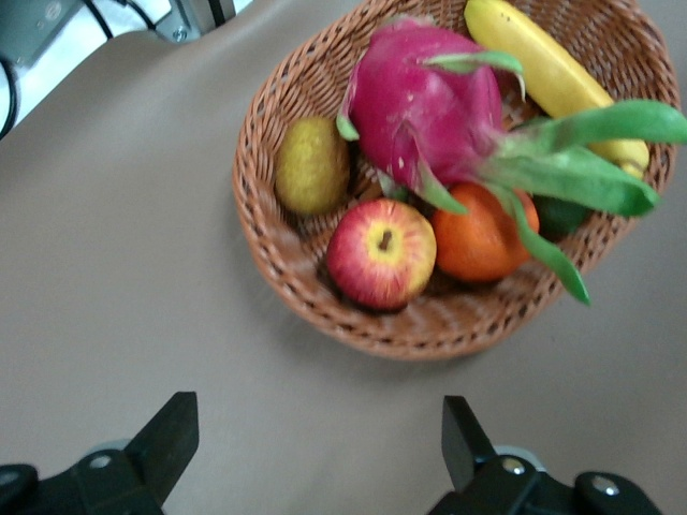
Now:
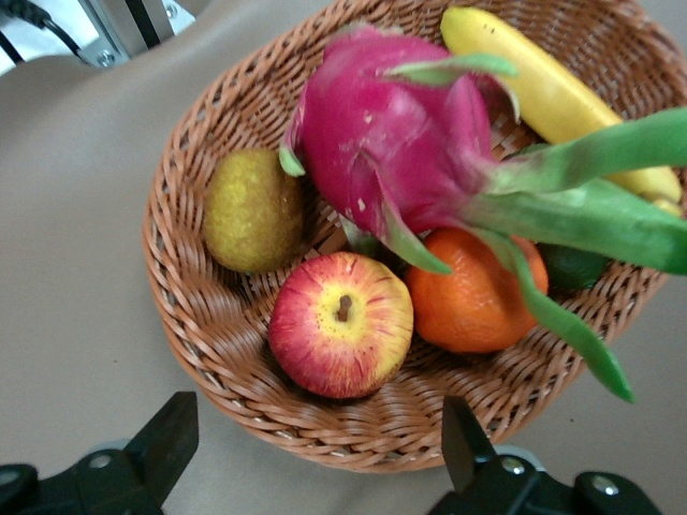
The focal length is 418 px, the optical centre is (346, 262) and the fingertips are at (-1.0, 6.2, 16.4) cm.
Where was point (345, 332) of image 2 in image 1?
[387, 257]
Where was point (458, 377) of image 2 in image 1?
[467, 299]
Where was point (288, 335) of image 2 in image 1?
[344, 259]
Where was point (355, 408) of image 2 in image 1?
[388, 316]
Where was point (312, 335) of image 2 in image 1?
[363, 259]
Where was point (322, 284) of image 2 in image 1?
[370, 222]
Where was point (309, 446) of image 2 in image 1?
[357, 339]
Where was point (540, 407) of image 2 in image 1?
[527, 318]
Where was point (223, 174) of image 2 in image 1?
[294, 136]
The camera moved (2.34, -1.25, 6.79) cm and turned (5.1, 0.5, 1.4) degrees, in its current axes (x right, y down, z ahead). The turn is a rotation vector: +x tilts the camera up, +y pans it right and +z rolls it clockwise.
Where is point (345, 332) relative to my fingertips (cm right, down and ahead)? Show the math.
Same point in image 1: (387, 257)
Lens distortion: small
Corrected for the turn = (387, 257) rotated by (-5.1, -0.5, -1.4) degrees = (384, 293)
Disparity in x = 384 − 345 = 39 px
Pixels from centre = 384 − 346 = 38 px
Depth = (focal length × move right − pixels from centre × move ahead) / disparity = (418 × 2.34 − 38 × 6.79) / 39 = (978.12 − 258.02) / 39 = 720.1 / 39 = 18.5 cm
Right of the camera = (x − centre x) × depth / focal length = (345 − 346) × 18.5 / 418 = 0.0 cm
Down from the camera = (y − centre y) × depth / focal length = (332 − 262) × 18.5 / 418 = 3.1 cm
Offset = (right, down, depth) − fingertips = (0.0, 3.1, 18.5) − (-1.0, 6.2, 16.4) = (1.0, -3.1, 2.1) cm
Between the fingers? no
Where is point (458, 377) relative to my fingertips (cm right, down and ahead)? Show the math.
Same point in image 1: (467, 299)
Lens distortion: small
Corrected for the turn = (467, 299) rotated by (-5.1, -0.5, -1.4) degrees = (466, 334)
Disparity in y = 334 − 377 = -43 px
Pixels from centre = 334 − 262 = 72 px
Depth = (focal length × move down − pixels from centre × move ahead) / disparity = (418 × (-1.25) − 72 × 6.79) / (-43) = (-522.5 − 488.88) / (-43) = -1011.38 / (-43) = 23.5 cm
Right of the camera = (x − centre x) × depth / focal length = (458 − 346) × 23.5 / 418 = 6.3 cm
Down from the camera = (y − centre y) × depth / focal length = (377 − 262) × 23.5 / 418 = 6.5 cm
Offset = (right, down, depth) − fingertips = (6.3, 6.5, 23.5) − (-1.0, 6.2, 16.4) = (7.3, 0.3, 7.1) cm
Between the fingers? no
